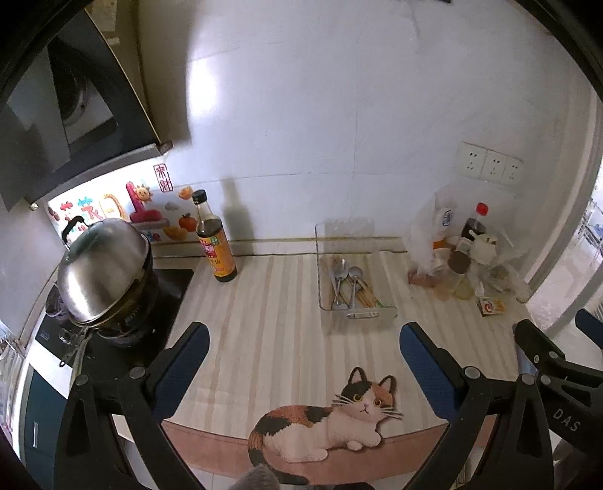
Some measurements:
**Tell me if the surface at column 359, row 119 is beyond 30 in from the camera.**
No.

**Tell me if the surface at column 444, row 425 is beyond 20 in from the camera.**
No.

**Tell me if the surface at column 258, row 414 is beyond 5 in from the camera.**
Yes.

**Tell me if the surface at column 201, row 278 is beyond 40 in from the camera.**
No.

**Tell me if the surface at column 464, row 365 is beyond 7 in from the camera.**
Yes.

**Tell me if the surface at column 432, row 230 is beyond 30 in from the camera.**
No.

